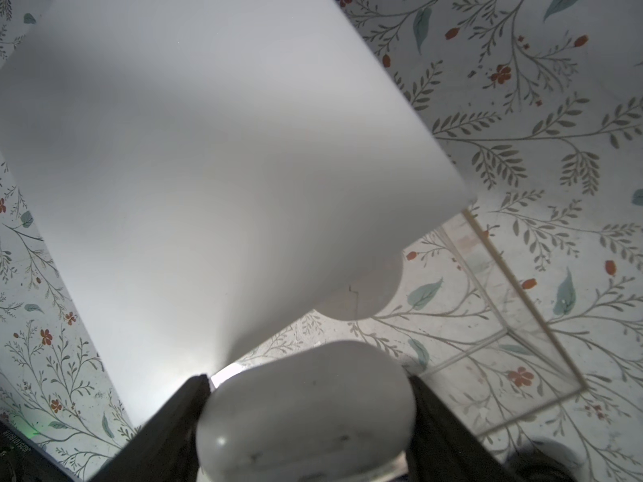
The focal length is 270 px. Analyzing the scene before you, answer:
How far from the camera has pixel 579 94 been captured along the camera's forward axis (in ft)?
0.663

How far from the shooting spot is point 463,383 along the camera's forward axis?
0.226m

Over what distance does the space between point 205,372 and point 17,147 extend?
13.2 cm

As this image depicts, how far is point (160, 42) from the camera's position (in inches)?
3.96

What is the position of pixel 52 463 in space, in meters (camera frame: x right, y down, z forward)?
(-0.327, 0.253, 0.313)

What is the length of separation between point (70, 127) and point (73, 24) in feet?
0.131

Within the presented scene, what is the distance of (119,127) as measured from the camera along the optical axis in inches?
4.17

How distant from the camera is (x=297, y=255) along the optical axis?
9.5 centimetres

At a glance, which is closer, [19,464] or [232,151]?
[232,151]

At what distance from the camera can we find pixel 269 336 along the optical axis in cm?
9.8

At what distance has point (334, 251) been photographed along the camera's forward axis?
0.303 feet

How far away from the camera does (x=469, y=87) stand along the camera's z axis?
0.702ft

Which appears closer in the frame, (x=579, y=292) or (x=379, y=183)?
(x=379, y=183)

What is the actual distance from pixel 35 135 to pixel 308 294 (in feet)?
0.463

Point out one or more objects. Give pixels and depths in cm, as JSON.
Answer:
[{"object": "white earphone case", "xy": [305, 416], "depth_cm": 7.5}, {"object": "white cabinet", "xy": [182, 145], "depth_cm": 10.1}]

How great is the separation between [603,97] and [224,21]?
25.6cm

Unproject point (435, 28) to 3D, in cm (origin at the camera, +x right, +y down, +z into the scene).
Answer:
(8.9, -15.6, 21.6)

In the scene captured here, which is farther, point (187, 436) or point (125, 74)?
point (125, 74)
